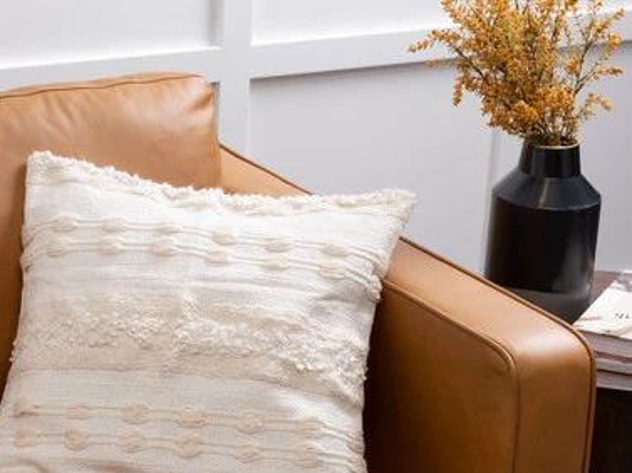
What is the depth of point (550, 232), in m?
2.29
